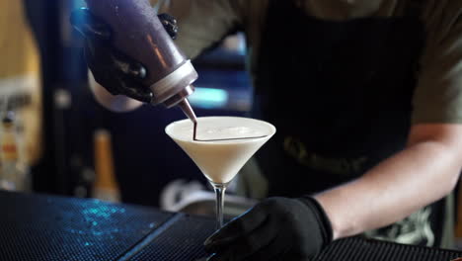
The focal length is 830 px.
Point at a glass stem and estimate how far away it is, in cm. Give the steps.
Location: (219, 204)
Edge pixels: (218, 228), (219, 184)
Span in the image = √((219 - 218)² + (228 - 184)²) = 44 px
Physical span ≈ 4.5 cm
Depth = focal length · physical span / span in the image = 830 · 4.5 / 44 = 84.9 cm
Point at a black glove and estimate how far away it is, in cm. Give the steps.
Location: (113, 58)
Edge pixels: (72, 12), (151, 98)
Span in the image = √((151 - 72)² + (98 - 12)²) = 117 px
Physical span ≈ 10.8 cm
Depth = focal length · physical span / span in the image = 830 · 10.8 / 117 = 76.6 cm
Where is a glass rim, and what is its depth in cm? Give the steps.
Location: (224, 141)
Edge pixels: (164, 130), (275, 129)
Span in the image = √((275 - 164)² + (130 - 129)²) = 111 px
Physical span ≈ 10.9 cm
Depth = focal length · physical span / span in the image = 830 · 10.9 / 111 = 81.5 cm
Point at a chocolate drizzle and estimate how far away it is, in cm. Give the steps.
Location: (219, 139)
Edge pixels: (192, 133), (267, 135)
Span in the image = √((267 - 192)² + (135 - 133)²) = 75 px
Physical span ≈ 7.0 cm
Depth = focal length · physical span / span in the image = 830 · 7.0 / 75 = 77.5 cm
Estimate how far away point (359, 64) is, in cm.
108.8
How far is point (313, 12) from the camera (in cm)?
110.3
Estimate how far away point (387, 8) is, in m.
1.05
